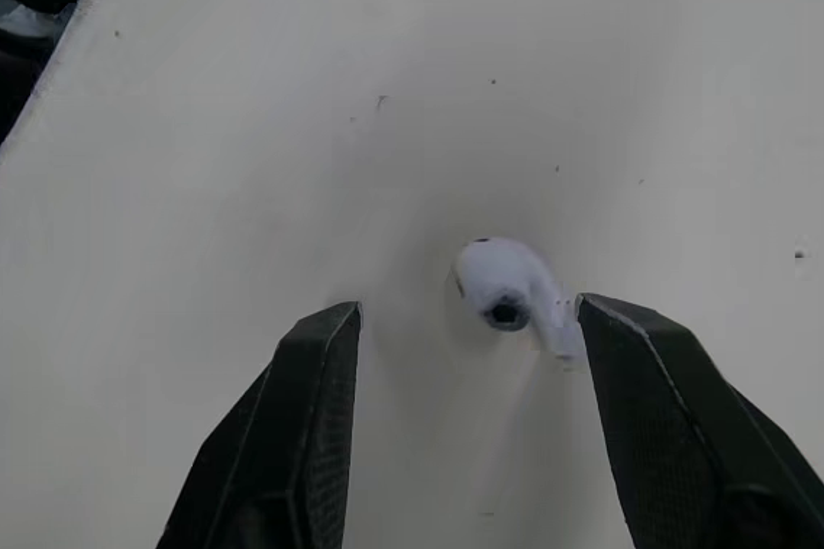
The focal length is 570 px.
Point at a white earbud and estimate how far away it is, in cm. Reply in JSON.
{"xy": [503, 278], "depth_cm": 10.5}
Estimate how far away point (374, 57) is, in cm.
10.9
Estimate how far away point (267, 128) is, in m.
0.11
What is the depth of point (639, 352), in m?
0.08
